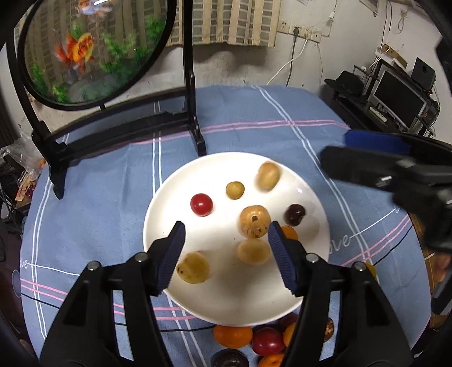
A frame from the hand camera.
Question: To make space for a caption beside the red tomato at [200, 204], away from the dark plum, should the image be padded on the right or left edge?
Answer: left

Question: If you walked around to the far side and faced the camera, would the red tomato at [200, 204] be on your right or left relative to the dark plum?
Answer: right

